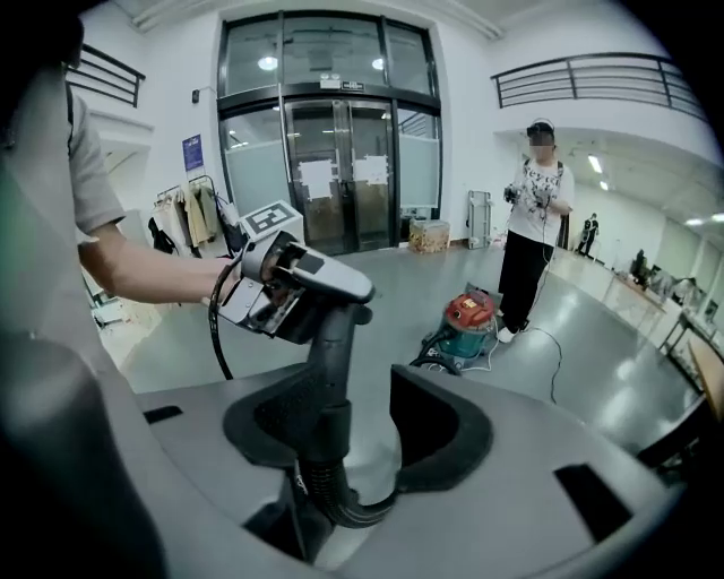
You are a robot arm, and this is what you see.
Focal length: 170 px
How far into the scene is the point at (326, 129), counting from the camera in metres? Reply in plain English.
Estimated at 2.00 meters.

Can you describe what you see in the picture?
A fisheye view of a large indoor hall with glass double doors, a clothes rack, an arm reaching in from the left towards a black hose handle, and a person standing near a machine on the floor.

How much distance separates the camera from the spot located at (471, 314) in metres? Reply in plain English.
0.84 meters from the camera.

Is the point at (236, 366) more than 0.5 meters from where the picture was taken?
Yes

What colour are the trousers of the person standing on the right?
Black

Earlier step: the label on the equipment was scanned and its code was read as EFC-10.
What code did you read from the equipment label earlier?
The code read from the equipment label was EFC-10.

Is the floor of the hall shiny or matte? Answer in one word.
Shiny

